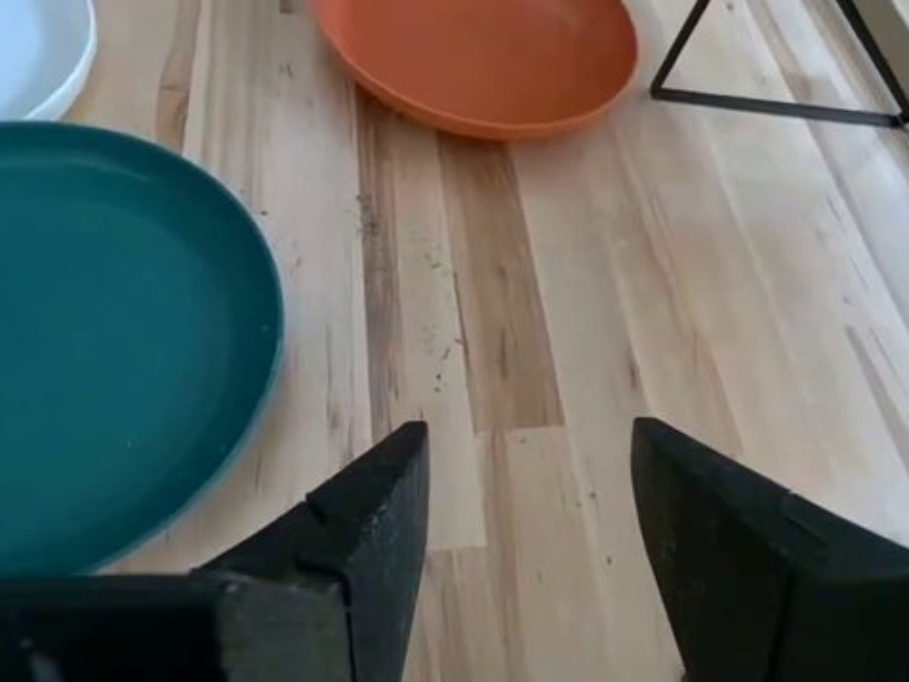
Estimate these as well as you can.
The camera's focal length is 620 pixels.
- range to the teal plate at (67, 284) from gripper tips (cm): 23.8
